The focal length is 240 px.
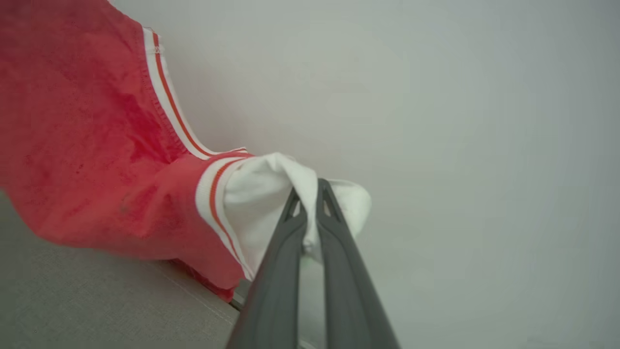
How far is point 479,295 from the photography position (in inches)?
12.34

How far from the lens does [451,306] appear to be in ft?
1.071

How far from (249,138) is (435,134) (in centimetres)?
21.6

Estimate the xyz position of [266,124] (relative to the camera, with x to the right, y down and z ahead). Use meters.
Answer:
(-0.052, -0.057, 0.289)

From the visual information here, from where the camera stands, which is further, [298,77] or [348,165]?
[348,165]

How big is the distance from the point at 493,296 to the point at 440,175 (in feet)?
0.683

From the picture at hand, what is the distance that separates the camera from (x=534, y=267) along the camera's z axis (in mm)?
271

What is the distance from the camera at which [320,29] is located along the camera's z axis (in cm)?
22.1

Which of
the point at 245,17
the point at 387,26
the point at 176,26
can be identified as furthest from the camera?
the point at 176,26

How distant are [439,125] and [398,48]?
8.3cm

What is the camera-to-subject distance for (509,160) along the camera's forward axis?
22.5cm

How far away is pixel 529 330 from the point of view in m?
0.315

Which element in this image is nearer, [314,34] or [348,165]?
[314,34]

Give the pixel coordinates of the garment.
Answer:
(97,159)

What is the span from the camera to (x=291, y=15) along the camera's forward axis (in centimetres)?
22.3

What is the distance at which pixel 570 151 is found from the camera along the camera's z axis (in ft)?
0.672

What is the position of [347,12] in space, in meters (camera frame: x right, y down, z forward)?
(0.035, -0.142, 0.209)

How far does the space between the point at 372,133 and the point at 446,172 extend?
0.090 meters
